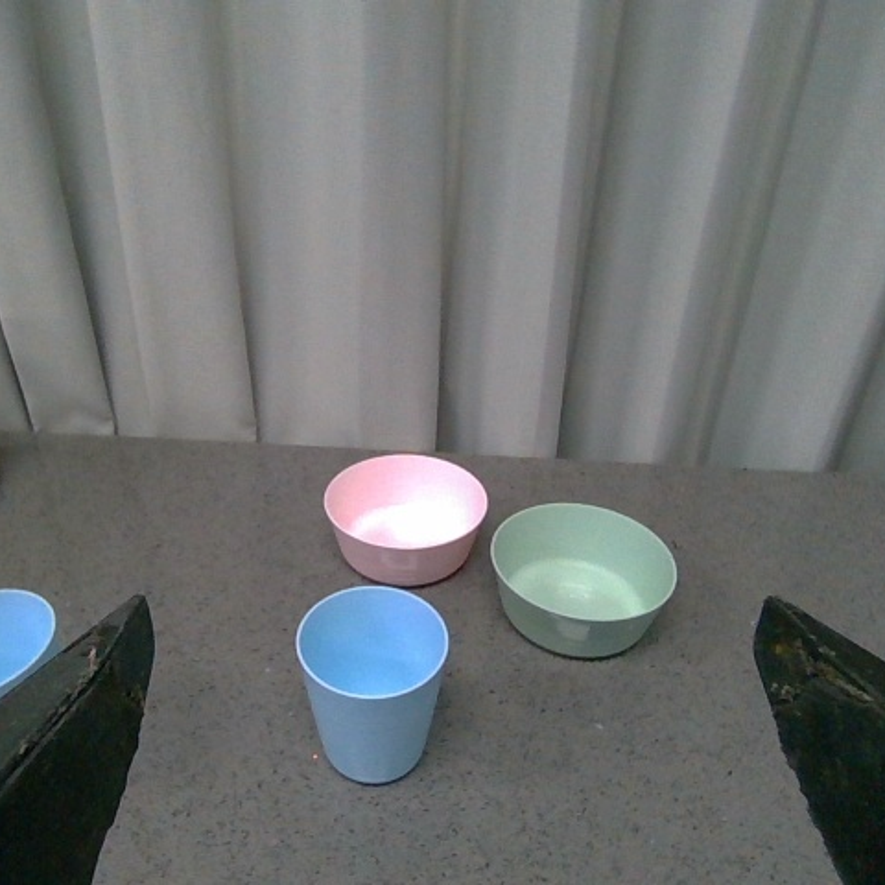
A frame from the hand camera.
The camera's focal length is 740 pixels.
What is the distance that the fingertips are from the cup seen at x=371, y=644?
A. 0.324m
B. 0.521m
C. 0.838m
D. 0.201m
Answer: A
